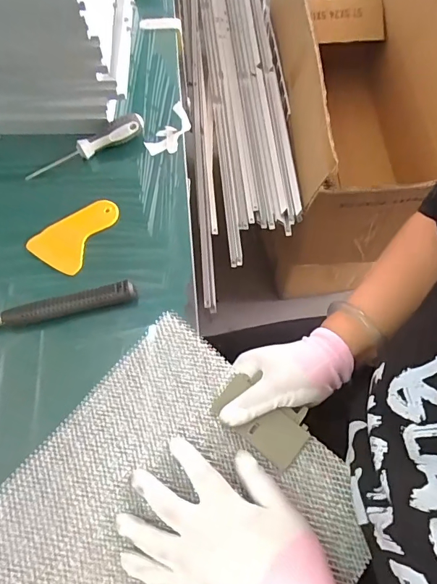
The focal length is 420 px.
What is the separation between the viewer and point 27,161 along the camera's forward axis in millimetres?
598

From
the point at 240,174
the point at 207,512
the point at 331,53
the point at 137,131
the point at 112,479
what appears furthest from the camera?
the point at 331,53

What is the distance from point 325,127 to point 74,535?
0.600 metres

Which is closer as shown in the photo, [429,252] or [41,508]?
[41,508]

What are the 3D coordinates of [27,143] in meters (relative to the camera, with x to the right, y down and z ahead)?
(-0.256, -0.199, 0.565)

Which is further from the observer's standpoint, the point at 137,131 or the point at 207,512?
the point at 137,131

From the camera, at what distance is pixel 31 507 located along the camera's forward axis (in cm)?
36.5

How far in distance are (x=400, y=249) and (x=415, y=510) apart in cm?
26.3

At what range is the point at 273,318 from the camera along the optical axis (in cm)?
118.7

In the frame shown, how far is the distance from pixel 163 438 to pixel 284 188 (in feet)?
1.565

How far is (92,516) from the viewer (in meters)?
0.364

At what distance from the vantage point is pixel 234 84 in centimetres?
80.9

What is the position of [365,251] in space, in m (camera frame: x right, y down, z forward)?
(0.281, -0.077, 0.809)

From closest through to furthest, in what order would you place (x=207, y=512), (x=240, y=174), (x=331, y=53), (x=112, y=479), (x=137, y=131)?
1. (x=207, y=512)
2. (x=112, y=479)
3. (x=137, y=131)
4. (x=240, y=174)
5. (x=331, y=53)

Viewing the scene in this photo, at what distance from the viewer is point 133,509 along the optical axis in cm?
36.4

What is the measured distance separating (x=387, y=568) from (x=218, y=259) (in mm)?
990

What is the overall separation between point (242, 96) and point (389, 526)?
758 mm

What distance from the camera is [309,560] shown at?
11.99 inches

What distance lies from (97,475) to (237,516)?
13.3 centimetres

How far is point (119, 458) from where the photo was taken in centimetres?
38.3

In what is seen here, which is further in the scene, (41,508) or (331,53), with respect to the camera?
(331,53)

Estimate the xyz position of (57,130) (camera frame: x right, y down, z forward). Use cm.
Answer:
(-20.6, -20.7, 54.1)

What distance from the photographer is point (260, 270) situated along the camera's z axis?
120.4cm
